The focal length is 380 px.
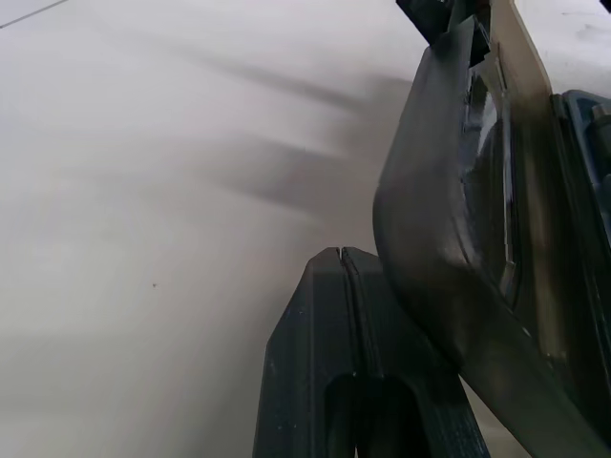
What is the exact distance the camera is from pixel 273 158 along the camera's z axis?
145 millimetres

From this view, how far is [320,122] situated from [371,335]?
0.123m

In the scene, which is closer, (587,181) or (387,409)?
(387,409)

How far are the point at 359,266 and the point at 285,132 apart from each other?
0.317ft

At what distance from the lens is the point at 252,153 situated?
14.5 centimetres

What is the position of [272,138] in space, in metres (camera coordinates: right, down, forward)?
(-0.013, -0.037, 0.153)

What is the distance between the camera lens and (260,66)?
185 millimetres

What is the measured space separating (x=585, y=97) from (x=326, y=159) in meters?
0.145

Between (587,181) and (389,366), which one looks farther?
(587,181)

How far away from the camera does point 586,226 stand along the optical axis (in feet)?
0.426

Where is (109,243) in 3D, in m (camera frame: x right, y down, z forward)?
(-0.059, 0.004, 0.112)

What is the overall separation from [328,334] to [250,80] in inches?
5.76

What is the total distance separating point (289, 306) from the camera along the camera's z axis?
7.0 cm

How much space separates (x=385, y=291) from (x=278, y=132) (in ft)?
0.345

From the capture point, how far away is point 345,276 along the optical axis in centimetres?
7.2

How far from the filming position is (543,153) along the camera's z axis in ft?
0.532

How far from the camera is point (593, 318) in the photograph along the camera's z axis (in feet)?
0.344

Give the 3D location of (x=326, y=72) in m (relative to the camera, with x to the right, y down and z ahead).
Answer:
(0.011, -0.082, 0.193)

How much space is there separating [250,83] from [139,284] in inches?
4.36

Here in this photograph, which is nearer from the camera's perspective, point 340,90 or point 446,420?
point 446,420

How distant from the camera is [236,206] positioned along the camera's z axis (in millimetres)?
126
